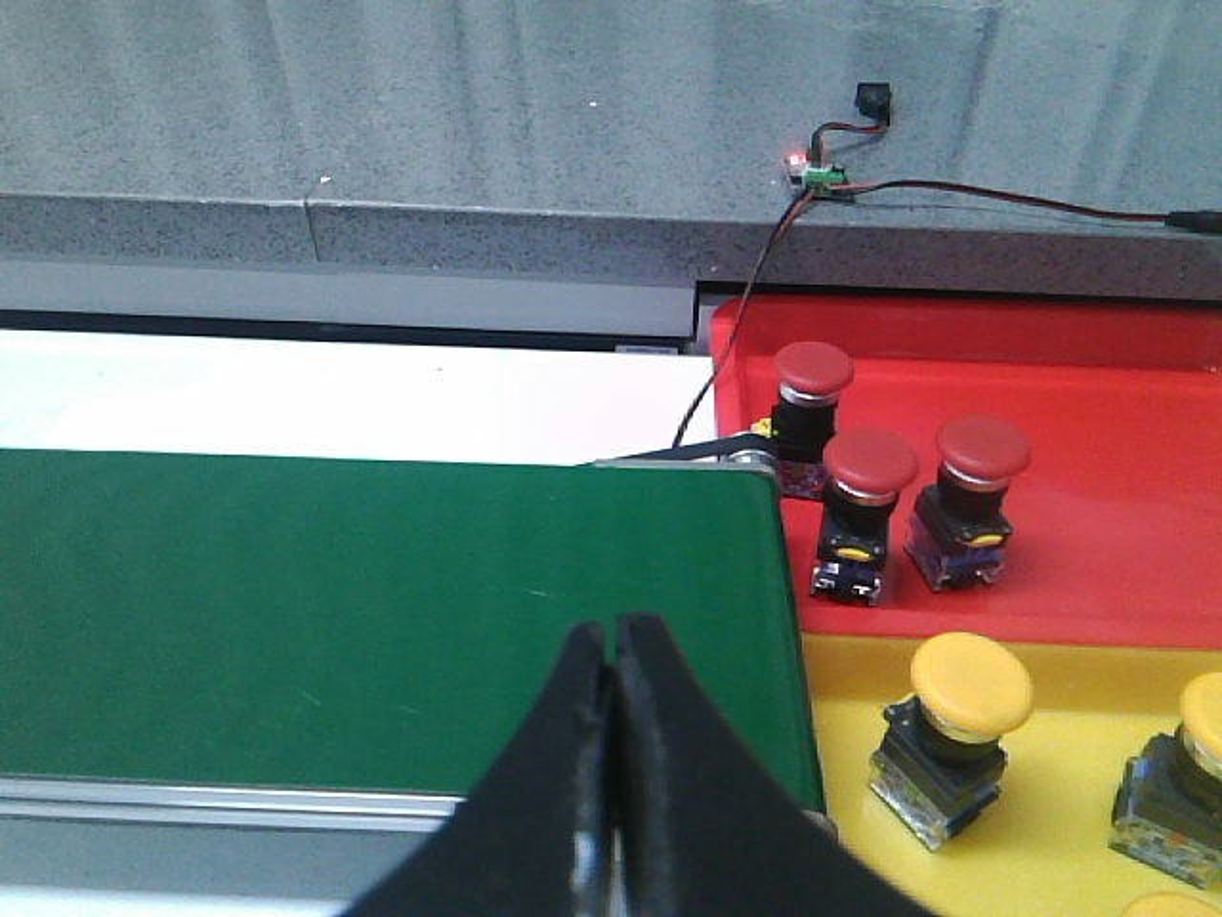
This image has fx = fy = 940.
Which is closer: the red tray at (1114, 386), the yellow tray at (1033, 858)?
yellow tray
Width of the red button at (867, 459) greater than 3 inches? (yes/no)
no
